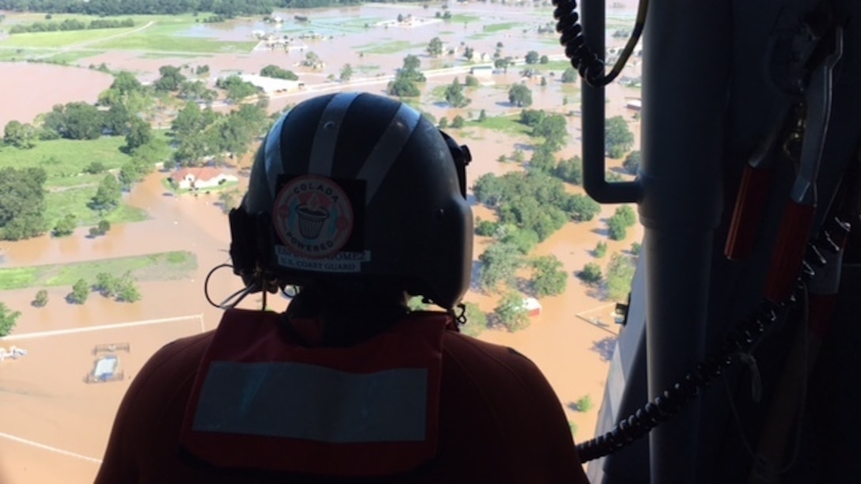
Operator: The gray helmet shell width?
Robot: Just about 0.8 ft.
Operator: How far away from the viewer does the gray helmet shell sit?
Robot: That's 4.5 ft.
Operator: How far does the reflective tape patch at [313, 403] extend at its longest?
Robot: I'd say 0.7 ft.
